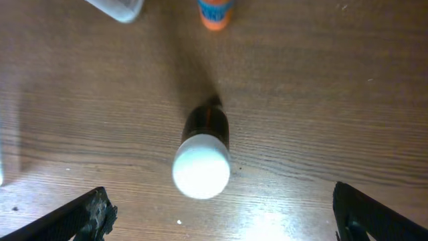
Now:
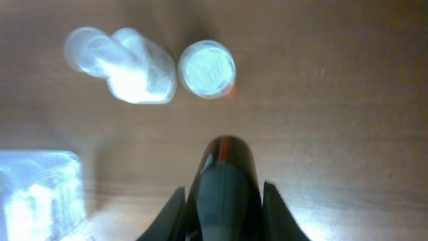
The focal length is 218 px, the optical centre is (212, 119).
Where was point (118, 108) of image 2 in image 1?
[56, 28]
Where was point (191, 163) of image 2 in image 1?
[158, 114]
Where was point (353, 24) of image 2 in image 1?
out of view
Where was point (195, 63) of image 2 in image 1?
out of view
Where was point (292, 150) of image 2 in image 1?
[290, 108]
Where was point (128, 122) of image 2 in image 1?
[71, 51]
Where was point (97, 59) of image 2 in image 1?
out of view
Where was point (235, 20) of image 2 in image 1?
out of view
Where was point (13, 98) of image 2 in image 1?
out of view
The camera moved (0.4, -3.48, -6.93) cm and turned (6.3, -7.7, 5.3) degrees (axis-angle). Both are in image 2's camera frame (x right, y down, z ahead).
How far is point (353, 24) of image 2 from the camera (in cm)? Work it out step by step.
Same point in image 1: out of view, so can't triangulate
Estimated depth ≈ 24.9 cm
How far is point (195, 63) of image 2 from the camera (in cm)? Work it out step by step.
Same point in image 1: out of view, so can't triangulate
Estimated depth ≈ 14.2 cm
